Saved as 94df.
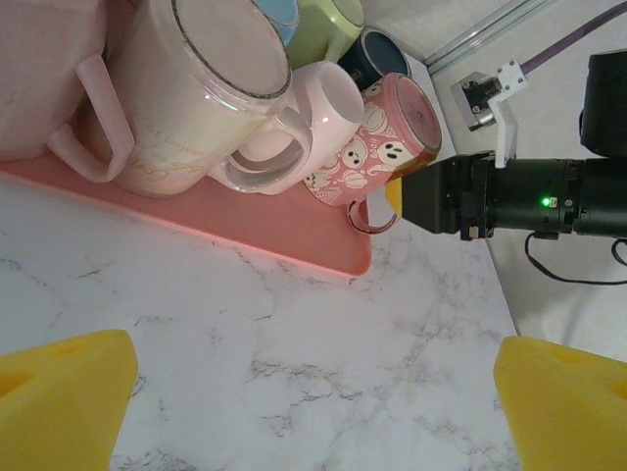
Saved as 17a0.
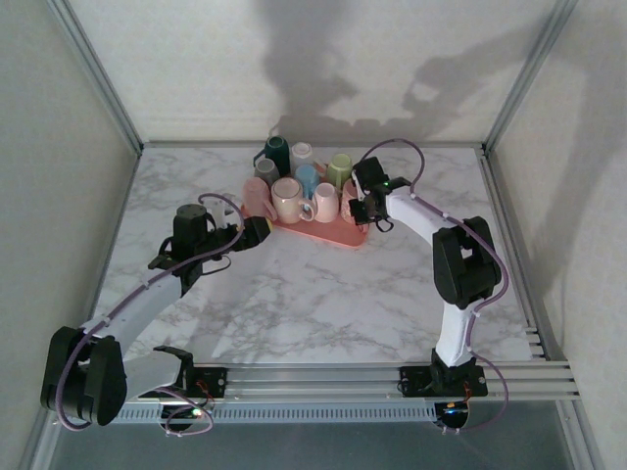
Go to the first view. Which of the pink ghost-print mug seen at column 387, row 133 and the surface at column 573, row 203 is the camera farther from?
The pink ghost-print mug seen at column 387, row 133
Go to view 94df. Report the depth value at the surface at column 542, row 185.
0.280 m
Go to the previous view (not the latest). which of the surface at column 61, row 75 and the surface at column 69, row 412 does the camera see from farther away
The surface at column 61, row 75
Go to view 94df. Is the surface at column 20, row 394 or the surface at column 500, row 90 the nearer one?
The surface at column 20, row 394
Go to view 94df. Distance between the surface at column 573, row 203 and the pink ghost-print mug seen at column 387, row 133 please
0.146 m
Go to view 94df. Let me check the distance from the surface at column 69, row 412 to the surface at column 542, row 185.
0.307 m
